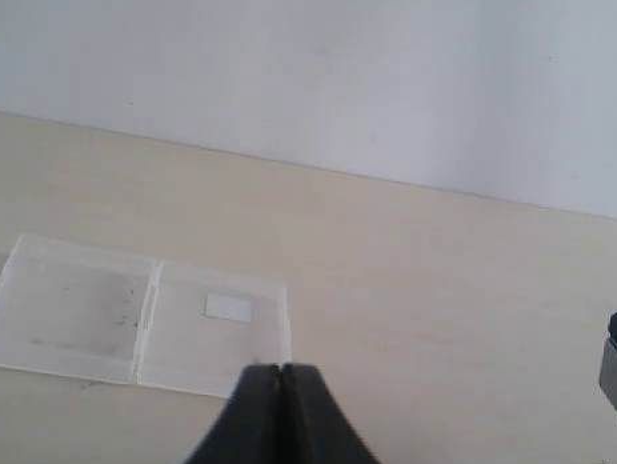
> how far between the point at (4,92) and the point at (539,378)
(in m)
Approximately 0.546 meters
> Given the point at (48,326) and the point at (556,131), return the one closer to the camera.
The point at (48,326)
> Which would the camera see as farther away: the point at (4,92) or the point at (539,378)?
The point at (4,92)
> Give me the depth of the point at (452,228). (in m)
Approximately 0.673 meters
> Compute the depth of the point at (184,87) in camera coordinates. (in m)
Approximately 0.657 meters
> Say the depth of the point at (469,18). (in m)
Approximately 0.658 meters
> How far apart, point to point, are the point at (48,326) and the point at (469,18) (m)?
Approximately 0.489 meters
